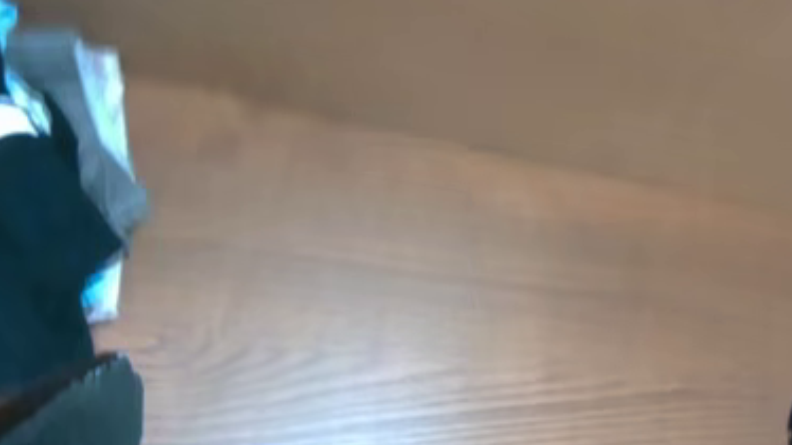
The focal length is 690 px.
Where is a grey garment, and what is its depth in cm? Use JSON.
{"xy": [41, 49], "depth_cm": 52.8}
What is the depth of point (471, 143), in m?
0.780
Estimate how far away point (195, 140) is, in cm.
66.0
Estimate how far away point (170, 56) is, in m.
0.648
